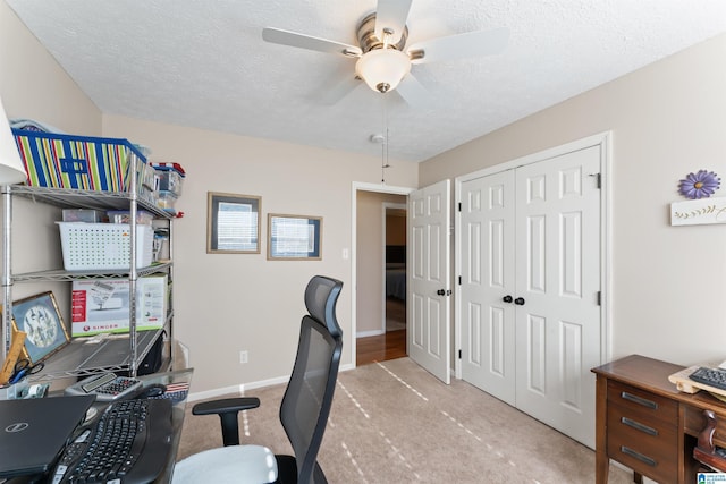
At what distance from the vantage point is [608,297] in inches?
73.5

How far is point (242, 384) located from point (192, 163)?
6.78 ft

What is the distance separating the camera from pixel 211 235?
265cm

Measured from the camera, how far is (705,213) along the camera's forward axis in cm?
149

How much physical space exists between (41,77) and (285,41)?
4.43ft

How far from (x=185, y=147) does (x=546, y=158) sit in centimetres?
294

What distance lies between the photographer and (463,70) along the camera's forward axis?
1.73m

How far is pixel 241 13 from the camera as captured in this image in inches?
51.4

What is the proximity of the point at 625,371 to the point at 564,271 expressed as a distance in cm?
75

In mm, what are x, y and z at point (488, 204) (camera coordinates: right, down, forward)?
(1138, -340, 2680)

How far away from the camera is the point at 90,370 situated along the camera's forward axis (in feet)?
4.16

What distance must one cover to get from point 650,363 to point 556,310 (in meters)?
0.59

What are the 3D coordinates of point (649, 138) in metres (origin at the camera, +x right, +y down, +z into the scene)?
(1.66, -0.60, 1.71)

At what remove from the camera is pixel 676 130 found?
161cm

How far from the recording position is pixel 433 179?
3375 millimetres

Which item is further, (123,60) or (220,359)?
(220,359)

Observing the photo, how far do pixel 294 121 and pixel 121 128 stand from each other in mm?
1361

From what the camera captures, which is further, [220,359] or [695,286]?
[220,359]

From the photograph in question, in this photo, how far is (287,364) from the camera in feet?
9.66

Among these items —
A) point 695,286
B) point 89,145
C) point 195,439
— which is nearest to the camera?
point 89,145

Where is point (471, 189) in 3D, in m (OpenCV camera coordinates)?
(1.05, -0.50, 2.86)

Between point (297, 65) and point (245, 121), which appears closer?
point (297, 65)

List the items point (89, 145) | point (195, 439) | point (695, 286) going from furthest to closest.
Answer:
point (195, 439), point (695, 286), point (89, 145)
